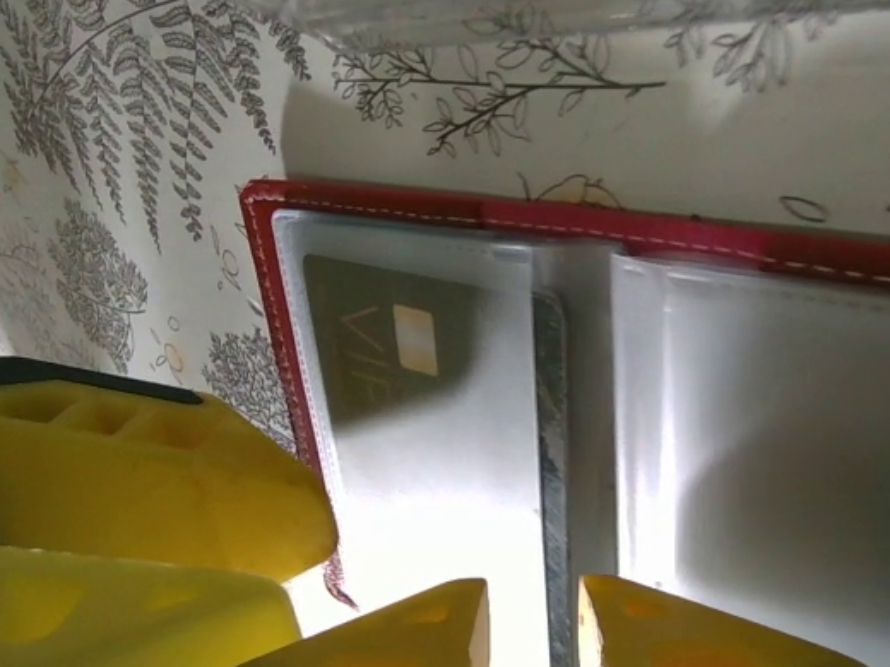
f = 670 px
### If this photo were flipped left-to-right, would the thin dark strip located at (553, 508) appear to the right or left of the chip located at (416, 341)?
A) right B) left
B

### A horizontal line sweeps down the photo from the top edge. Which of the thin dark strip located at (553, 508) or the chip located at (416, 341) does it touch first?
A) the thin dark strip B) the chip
B

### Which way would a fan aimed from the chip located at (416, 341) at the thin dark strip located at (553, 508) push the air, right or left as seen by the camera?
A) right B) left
A

